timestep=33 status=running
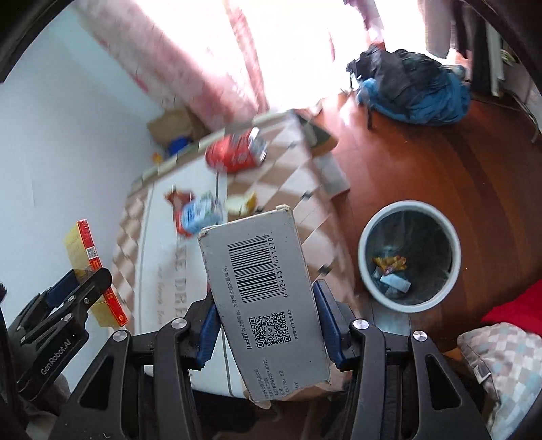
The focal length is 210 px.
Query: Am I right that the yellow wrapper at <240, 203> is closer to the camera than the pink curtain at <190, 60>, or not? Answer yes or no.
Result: Yes
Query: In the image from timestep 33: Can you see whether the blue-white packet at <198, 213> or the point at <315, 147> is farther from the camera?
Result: The point at <315, 147>
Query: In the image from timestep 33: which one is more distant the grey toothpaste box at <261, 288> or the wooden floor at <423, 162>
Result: The wooden floor
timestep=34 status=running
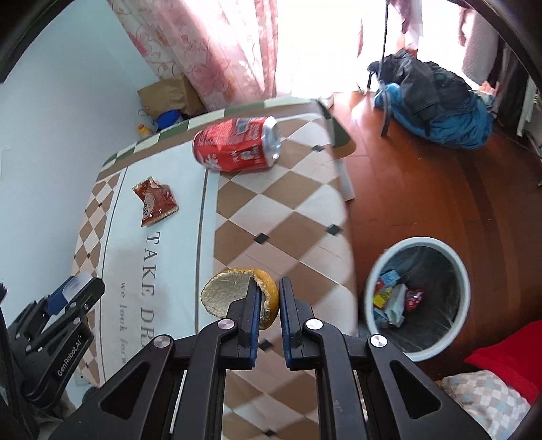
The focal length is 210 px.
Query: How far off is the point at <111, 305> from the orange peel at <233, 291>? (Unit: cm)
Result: 28.3 centimetres
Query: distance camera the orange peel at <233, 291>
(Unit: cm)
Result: 13.6 centimetres
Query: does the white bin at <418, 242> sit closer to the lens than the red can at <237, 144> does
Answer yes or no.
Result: No
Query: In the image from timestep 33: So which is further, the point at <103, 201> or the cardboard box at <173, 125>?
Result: The cardboard box at <173, 125>
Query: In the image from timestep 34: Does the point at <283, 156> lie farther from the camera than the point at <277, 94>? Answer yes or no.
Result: No
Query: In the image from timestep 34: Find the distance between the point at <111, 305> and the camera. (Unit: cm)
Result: 26.0 centimetres
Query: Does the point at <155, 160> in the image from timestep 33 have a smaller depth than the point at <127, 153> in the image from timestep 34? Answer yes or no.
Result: No
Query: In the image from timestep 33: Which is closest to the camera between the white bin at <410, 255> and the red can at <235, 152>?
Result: The red can
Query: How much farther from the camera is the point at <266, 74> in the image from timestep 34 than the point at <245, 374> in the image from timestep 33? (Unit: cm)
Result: 61.2 centimetres
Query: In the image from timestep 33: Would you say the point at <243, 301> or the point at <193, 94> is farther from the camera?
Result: The point at <193, 94>
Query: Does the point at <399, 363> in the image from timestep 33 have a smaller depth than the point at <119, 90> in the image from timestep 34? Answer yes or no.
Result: Yes
